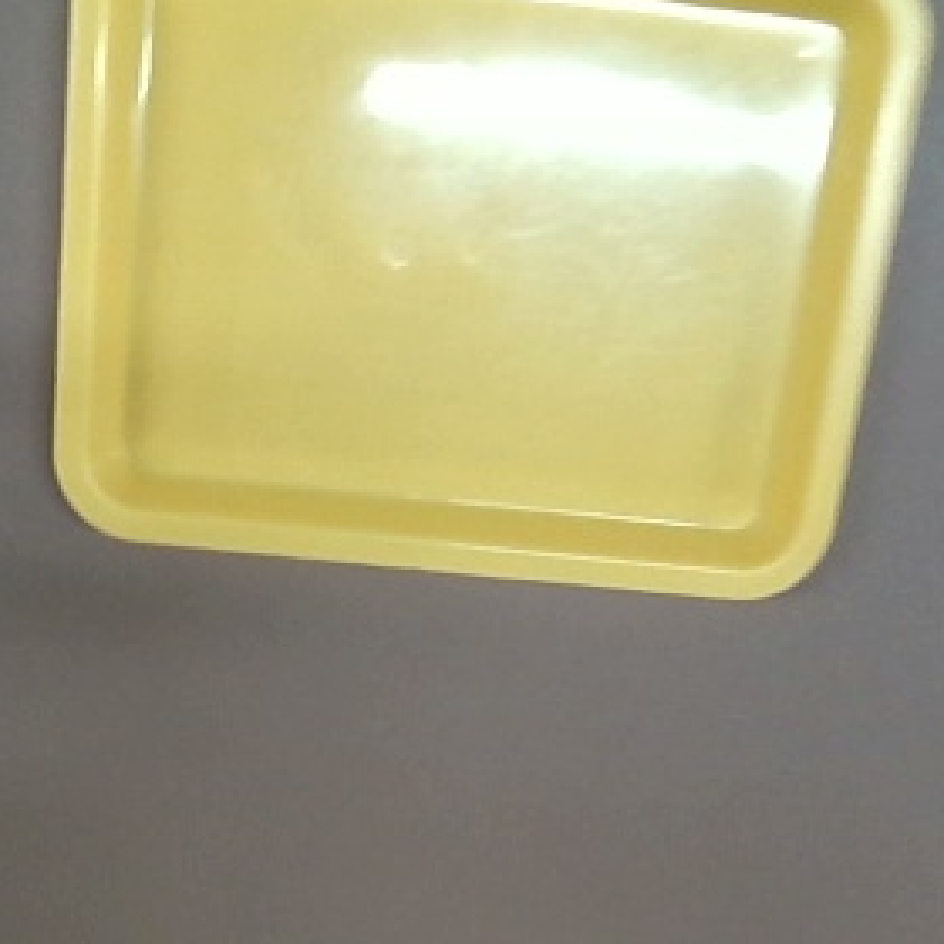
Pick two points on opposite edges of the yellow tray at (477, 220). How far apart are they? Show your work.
Physical span ≈ 33.3 cm
Edge pixels: (65, 193), (880, 275)
Span in pixels = √((880 - 65)² + (275 - 193)²) = 819 px
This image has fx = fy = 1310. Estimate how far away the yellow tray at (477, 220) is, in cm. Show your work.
Depth = focal length · physical span / span in pixels = 1310 · 33.3 / 819 = 53.3 cm
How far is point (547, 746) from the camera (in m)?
0.610
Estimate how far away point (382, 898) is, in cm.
63.2
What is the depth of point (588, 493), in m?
0.579
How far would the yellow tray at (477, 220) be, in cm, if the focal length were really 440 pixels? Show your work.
Depth = focal length · physical span / span in pixels = 440 · 33.3 / 819 = 17.9 cm
